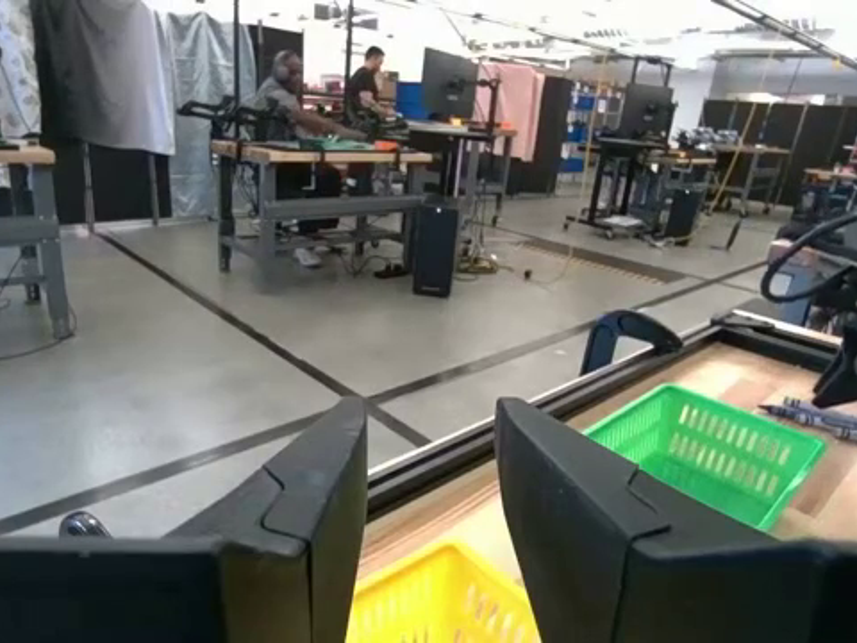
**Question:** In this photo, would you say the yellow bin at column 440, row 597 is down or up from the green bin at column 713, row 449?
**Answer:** Down.

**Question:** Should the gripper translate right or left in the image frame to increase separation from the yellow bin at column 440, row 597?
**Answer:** Left.

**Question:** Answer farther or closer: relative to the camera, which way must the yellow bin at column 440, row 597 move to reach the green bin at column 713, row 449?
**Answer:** Farther.

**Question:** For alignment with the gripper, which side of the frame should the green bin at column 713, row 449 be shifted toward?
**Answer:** Left.

